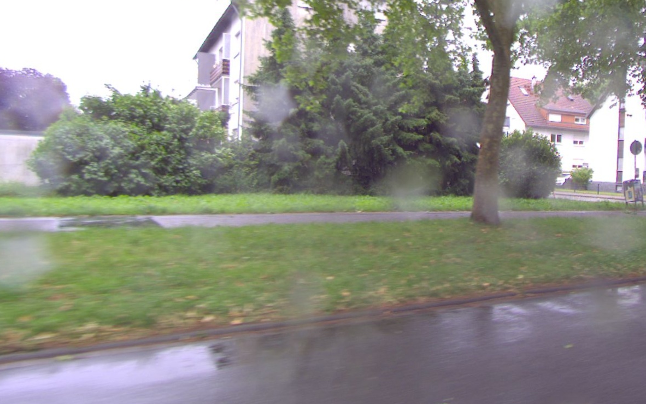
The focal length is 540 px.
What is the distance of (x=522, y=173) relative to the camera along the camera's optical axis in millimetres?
29386

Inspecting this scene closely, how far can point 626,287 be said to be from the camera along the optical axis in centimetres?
799

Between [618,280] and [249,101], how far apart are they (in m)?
25.7

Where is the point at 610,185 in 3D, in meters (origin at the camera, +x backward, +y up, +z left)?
(-48.40, 1.48, -27.23)

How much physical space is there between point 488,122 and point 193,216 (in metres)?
7.14

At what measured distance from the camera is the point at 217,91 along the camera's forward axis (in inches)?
1578

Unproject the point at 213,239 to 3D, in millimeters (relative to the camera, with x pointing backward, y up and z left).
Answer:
(-9040, -570, 1742)

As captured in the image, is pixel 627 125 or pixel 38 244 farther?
pixel 627 125

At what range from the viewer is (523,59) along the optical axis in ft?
50.6

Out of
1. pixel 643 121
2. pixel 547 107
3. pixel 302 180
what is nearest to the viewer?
pixel 302 180

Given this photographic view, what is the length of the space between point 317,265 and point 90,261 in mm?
2825

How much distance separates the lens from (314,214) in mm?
13687

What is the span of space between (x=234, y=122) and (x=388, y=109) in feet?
31.6

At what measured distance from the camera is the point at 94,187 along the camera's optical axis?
2126 cm

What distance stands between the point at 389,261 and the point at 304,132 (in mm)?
19637

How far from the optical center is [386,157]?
2773 centimetres

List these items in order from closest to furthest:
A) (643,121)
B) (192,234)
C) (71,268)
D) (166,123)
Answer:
(71,268), (192,234), (166,123), (643,121)

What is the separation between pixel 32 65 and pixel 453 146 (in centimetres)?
4065

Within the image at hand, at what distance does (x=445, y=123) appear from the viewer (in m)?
28.5

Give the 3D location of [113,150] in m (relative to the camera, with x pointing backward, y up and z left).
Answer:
(-21.07, 1.86, 7.75)

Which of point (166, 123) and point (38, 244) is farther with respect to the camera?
point (166, 123)

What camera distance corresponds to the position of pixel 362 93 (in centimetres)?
2693

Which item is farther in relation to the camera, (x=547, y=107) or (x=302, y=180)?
(x=547, y=107)
